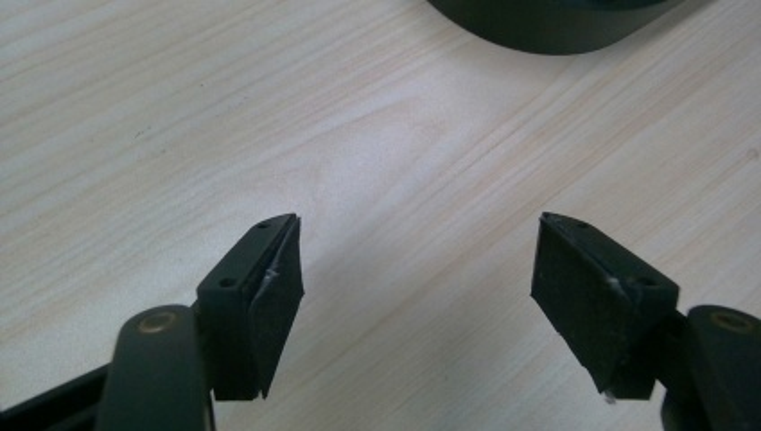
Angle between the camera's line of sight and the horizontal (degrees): 79°
